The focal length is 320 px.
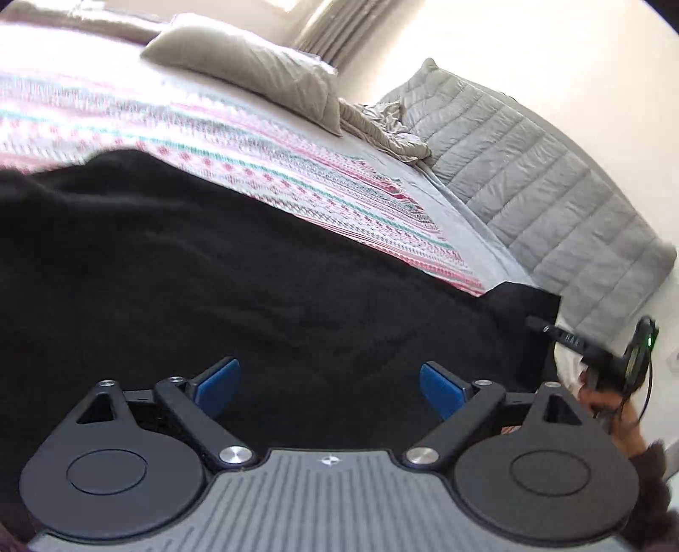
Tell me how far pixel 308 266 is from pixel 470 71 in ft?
6.071

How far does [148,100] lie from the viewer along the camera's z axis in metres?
0.357

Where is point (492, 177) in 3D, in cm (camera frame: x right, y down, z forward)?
(71.3, -50.7, 117.6)

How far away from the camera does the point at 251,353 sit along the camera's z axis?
0.189m

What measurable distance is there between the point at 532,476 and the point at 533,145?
4.939 ft

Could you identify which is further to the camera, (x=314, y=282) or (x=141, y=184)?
(x=314, y=282)

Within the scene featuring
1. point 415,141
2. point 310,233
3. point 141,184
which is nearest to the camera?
point 141,184

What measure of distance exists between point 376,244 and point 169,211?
29.5 centimetres

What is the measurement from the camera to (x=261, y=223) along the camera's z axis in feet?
0.922

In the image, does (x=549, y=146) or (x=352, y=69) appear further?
(x=352, y=69)

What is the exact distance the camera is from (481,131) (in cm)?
123.2

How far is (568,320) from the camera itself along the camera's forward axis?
0.904 m

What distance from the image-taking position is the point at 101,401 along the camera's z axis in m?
0.081

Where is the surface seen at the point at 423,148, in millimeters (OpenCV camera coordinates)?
(456, -697, 1352)

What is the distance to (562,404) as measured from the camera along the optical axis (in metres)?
0.071

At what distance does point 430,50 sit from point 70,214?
88.08 inches

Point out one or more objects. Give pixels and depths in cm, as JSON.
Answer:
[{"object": "black pants", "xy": [220, 263], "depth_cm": 21.9}]

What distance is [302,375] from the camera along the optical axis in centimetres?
20.3
